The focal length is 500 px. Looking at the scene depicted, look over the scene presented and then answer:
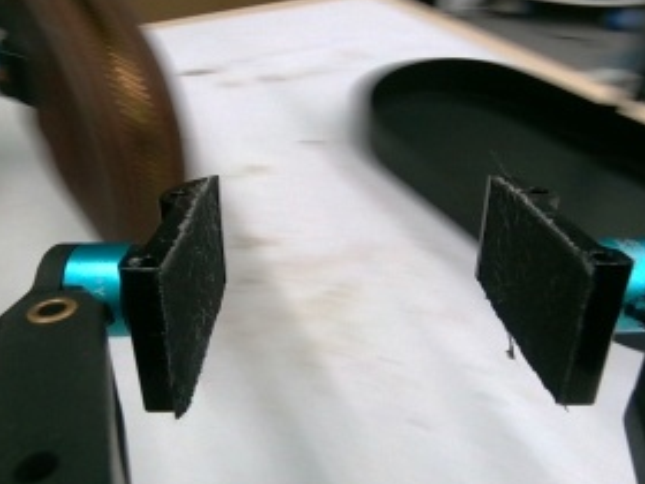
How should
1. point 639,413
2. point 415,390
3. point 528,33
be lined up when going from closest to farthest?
point 639,413
point 415,390
point 528,33

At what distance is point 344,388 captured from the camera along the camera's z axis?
213mm

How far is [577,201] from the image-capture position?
312mm

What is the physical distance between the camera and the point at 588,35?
7.695 ft

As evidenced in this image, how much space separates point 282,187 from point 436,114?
6.05 inches

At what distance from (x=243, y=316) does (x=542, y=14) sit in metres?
2.85

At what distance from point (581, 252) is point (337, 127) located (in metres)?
0.32

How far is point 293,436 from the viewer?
0.645 ft

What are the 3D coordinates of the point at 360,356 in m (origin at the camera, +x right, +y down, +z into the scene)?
(0.017, 0.051, 0.225)

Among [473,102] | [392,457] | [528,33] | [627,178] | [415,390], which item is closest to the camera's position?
[392,457]

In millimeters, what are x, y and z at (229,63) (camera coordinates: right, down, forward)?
(-90, -172, 480)

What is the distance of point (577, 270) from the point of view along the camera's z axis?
0.251ft

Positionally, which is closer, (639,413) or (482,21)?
(639,413)

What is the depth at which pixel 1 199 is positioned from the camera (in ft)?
1.04

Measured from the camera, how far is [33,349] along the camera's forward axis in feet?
0.20

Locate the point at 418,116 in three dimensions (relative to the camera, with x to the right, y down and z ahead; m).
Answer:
(0.075, -0.099, 0.397)

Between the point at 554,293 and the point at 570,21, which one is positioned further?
the point at 570,21

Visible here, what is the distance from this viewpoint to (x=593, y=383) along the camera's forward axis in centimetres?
8.0

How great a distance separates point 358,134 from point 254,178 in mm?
92

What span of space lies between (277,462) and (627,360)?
0.525ft

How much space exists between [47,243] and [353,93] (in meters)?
0.27

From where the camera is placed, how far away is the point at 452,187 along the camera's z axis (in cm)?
28.1

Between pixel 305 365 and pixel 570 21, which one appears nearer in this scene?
pixel 305 365
